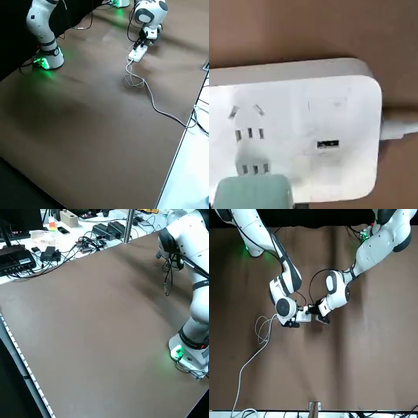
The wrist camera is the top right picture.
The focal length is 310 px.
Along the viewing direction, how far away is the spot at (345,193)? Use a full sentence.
Looking through the camera, the spot at (345,193) is about 7.7 inches away.
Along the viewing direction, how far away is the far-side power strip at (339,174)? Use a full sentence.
Looking through the camera, the far-side power strip at (339,174) is about 7.4 inches away.
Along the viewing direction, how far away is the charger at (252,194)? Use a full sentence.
Looking through the camera, the charger at (252,194) is about 5.5 inches away.
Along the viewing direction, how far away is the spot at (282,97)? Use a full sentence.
Looking through the camera, the spot at (282,97) is about 6.3 inches away.
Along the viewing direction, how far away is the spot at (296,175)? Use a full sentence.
Looking through the camera, the spot at (296,175) is about 7.3 inches away.
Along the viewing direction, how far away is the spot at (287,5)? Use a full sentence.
Looking through the camera, the spot at (287,5) is about 6.5 inches away.
